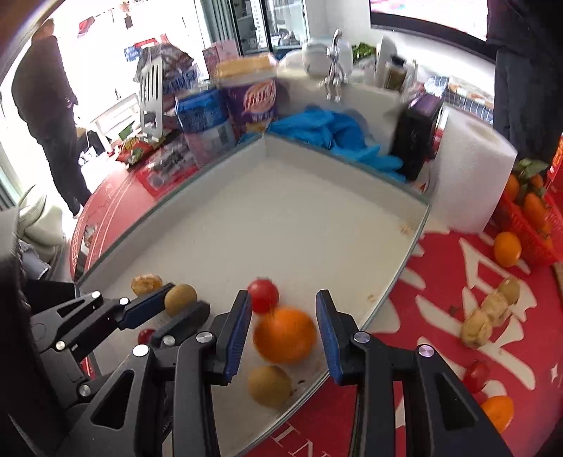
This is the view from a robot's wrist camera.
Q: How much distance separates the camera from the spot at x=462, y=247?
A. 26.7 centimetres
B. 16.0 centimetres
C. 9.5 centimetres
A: B.
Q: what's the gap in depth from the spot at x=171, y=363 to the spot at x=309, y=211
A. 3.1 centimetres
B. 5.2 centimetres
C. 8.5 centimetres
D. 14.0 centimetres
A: D.
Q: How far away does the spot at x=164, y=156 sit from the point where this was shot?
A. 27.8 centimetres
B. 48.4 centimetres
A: A.
